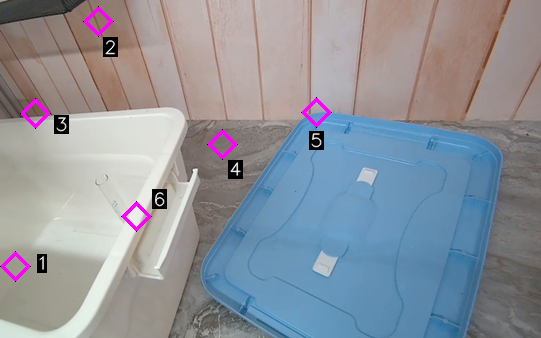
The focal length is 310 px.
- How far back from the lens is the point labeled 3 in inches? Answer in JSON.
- {"answer_in": 27}
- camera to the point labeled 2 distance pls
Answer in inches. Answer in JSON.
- {"answer_in": 20}
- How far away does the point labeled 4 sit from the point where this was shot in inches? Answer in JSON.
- {"answer_in": 21}
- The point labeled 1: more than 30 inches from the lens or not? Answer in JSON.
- {"answer": false}
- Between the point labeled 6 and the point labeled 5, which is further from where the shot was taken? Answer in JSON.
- {"answer": "point labeled 5"}
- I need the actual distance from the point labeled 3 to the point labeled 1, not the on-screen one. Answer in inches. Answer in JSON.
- {"answer_in": 18}
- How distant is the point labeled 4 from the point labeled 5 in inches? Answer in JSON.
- {"answer_in": 6}
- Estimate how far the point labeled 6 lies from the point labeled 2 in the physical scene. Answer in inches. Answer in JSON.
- {"answer_in": 18}
